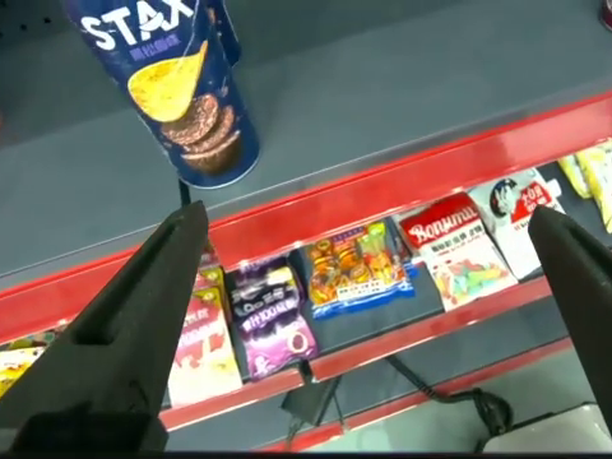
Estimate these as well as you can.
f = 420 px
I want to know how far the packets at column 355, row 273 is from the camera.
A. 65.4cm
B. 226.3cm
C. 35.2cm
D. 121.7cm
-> A
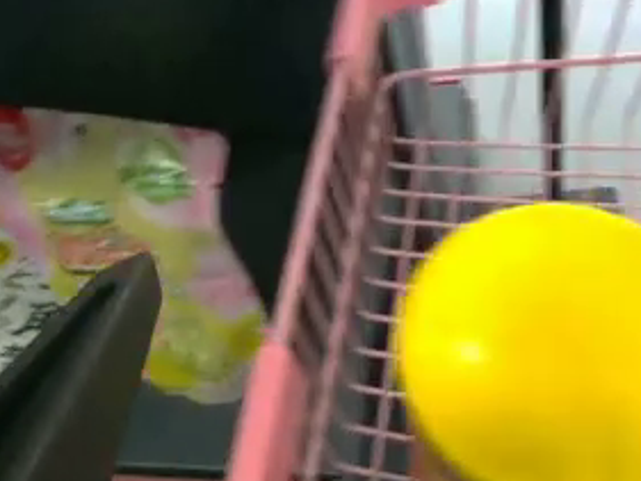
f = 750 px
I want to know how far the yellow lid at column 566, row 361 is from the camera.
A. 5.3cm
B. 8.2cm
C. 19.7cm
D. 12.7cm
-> D
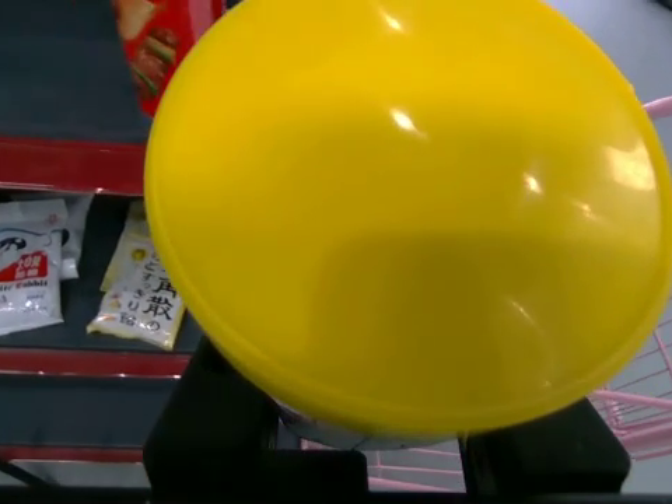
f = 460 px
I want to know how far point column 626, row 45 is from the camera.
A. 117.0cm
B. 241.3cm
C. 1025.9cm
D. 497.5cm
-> B
